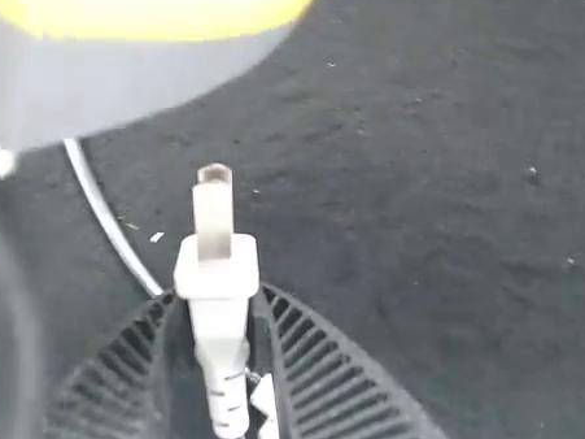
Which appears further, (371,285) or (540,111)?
(540,111)

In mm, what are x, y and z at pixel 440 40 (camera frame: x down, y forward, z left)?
(-64, 216, -53)

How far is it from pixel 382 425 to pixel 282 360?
23 mm

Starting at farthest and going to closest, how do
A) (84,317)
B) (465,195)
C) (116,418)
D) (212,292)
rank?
1. (465,195)
2. (84,317)
3. (212,292)
4. (116,418)

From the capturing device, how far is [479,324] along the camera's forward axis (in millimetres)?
185

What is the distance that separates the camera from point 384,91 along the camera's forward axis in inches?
8.19

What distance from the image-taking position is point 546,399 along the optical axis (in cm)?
18.0

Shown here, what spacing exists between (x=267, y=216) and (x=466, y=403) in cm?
8.2

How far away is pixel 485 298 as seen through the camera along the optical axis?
0.19m

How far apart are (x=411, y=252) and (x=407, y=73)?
66 mm

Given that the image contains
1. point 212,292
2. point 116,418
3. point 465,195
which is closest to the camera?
point 116,418

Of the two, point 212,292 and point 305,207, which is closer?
point 212,292

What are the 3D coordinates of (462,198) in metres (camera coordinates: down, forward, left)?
(-0.007, 0.198, -0.056)

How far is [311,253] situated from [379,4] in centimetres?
9.8

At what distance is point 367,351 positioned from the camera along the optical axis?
0.18 metres

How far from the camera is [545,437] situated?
176 mm

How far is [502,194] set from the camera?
200mm

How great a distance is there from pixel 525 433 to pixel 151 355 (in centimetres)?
12.5

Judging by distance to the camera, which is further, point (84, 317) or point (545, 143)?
point (545, 143)

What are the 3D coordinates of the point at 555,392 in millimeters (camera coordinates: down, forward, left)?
(52, 181, -79)

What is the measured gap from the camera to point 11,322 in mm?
171

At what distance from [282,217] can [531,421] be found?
0.10m

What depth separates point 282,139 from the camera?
0.20 meters
